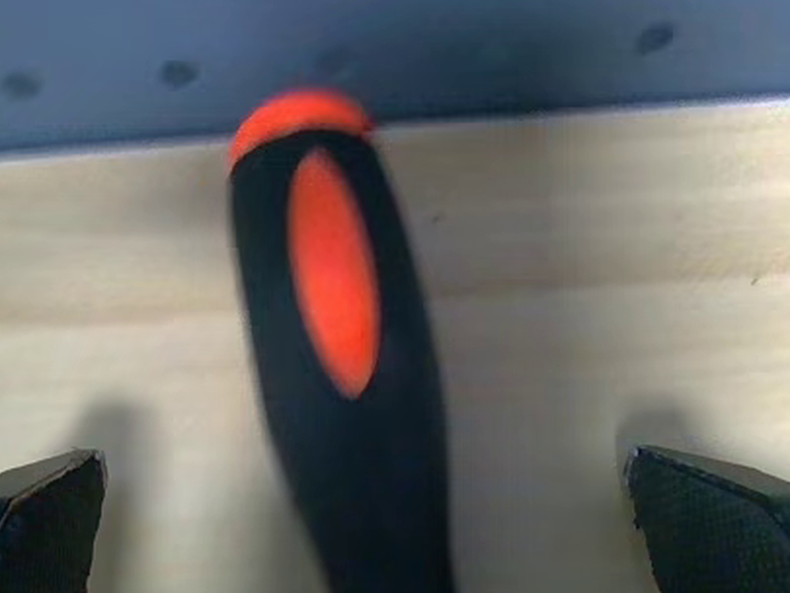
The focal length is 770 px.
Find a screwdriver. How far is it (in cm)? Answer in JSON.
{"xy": [348, 443], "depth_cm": 9.6}
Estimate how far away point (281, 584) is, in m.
0.106
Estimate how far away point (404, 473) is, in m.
0.095
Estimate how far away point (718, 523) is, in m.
0.081
